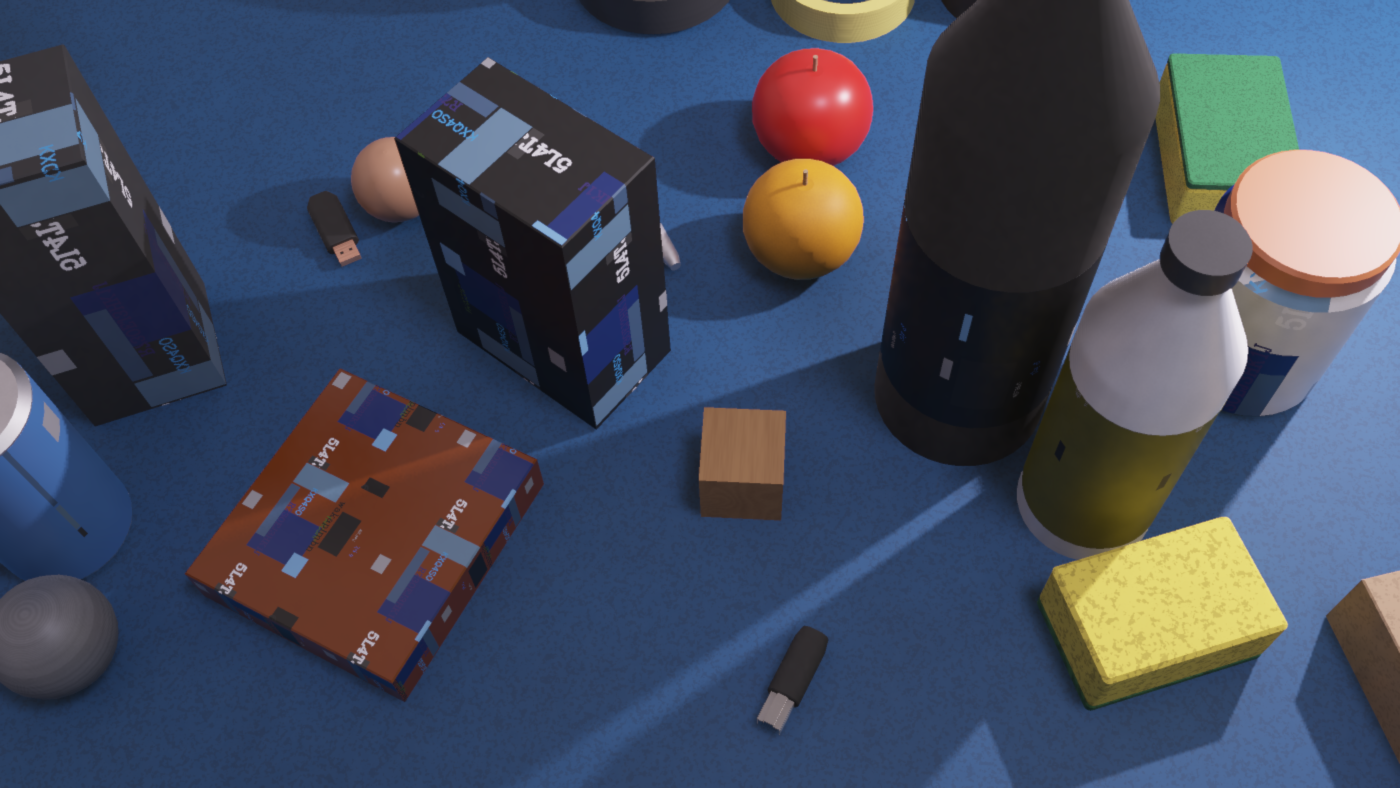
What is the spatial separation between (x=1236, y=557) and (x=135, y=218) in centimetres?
53.2

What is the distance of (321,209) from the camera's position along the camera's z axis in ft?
2.557

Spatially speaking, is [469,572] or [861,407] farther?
[861,407]

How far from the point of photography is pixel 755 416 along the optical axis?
66.7 cm

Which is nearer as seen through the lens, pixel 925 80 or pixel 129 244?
pixel 925 80

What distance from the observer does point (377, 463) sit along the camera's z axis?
67.2cm

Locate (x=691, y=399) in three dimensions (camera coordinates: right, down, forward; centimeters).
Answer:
(-0.4, 0.3, 71.9)

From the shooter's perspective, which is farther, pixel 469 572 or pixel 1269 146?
pixel 1269 146

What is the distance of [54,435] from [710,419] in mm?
299

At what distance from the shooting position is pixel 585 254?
595 mm

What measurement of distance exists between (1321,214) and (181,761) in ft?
1.901

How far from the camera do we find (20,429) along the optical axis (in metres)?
0.583

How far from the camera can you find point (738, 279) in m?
0.758

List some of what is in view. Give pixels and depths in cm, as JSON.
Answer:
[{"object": "jar", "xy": [1305, 269], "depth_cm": 60.5}, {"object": "box", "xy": [369, 532], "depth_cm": 65.3}]

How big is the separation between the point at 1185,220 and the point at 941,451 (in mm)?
212

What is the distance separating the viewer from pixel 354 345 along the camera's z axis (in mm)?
742

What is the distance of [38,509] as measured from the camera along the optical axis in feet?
2.019

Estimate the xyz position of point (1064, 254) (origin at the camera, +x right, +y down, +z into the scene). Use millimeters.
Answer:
(145, -56, 543)
